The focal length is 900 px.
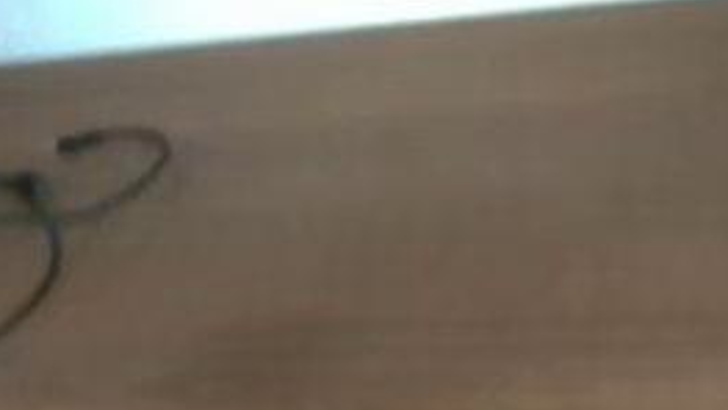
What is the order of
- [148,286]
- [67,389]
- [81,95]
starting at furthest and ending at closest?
[81,95] > [148,286] > [67,389]

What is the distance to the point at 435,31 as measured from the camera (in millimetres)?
866

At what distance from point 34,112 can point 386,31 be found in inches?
13.51

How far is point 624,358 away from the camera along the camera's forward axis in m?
0.54

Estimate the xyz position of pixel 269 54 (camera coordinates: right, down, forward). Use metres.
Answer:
(-0.085, -0.146, 0.910)

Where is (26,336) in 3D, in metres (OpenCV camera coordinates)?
(-0.237, 0.095, 0.712)

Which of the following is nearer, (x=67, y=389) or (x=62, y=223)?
(x=67, y=389)

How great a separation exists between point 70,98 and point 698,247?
2.061ft

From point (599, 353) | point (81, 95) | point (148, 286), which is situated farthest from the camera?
point (81, 95)

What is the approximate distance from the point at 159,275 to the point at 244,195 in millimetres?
93

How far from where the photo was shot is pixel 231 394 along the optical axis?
2.018 ft

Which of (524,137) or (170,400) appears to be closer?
(170,400)

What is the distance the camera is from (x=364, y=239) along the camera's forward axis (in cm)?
68.5

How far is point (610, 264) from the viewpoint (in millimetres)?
600

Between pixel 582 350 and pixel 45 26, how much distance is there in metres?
0.68

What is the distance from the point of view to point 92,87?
0.95 metres

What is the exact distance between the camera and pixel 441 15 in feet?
2.88

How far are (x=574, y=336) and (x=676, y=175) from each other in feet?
0.54

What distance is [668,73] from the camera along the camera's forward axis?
729 mm

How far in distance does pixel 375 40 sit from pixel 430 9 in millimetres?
61

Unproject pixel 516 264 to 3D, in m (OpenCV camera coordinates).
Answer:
(0.108, 0.042, 0.625)

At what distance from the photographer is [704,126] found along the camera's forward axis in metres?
0.67
